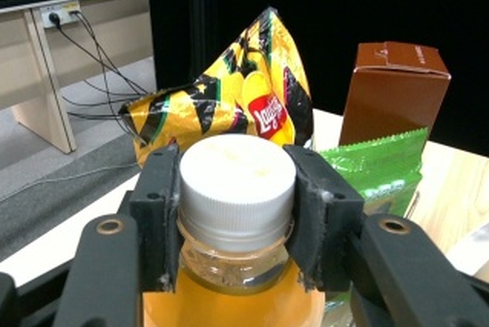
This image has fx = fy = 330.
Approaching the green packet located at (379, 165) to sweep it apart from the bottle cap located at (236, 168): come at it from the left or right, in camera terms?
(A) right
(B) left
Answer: (B) left
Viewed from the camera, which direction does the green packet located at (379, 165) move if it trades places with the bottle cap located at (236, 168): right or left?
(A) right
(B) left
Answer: (B) left
